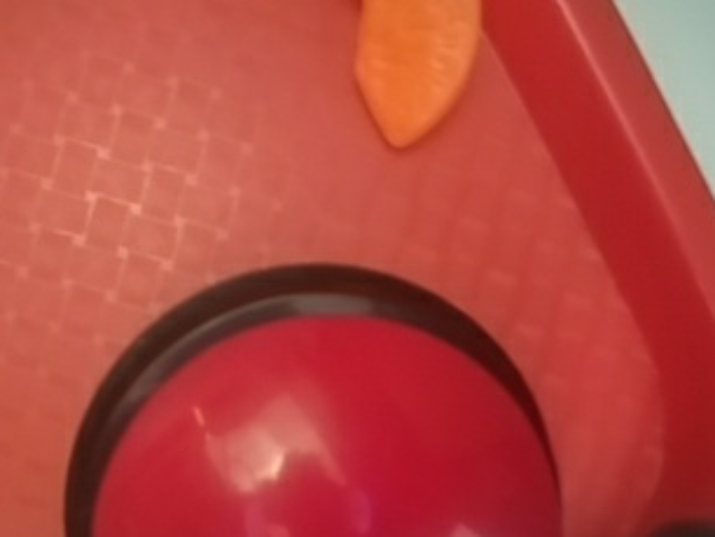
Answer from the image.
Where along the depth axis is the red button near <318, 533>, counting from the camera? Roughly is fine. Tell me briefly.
Approximately 10 cm.

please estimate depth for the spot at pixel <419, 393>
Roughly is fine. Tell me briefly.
Its depth is about 11 cm.

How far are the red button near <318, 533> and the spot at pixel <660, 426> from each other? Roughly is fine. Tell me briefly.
Best guess: 8 cm.

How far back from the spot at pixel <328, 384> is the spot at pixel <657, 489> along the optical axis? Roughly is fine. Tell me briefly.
Close to 4 cm.

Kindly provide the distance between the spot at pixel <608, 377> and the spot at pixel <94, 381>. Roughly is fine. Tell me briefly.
~10 cm

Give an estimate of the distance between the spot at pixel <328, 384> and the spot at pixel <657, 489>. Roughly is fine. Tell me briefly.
Somewhere around 8 cm.

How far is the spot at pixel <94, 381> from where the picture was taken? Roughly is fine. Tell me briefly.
Maybe 14 cm.

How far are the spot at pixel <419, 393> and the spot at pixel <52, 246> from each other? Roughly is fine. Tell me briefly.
Roughly 7 cm.

